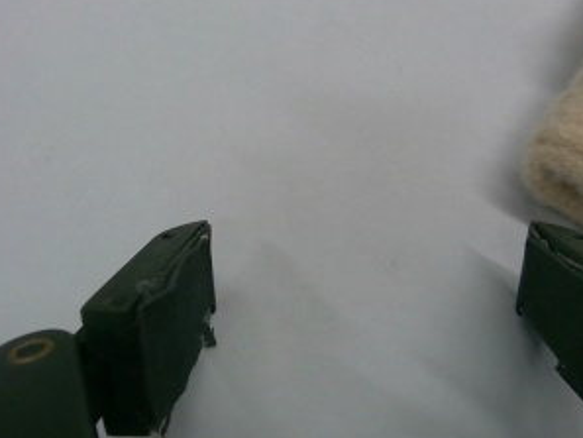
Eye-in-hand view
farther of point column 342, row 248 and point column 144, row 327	Point column 342, row 248
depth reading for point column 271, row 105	140 millimetres
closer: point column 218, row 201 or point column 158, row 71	Point column 218, row 201
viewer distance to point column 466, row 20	153 millimetres
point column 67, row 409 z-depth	52 millimetres
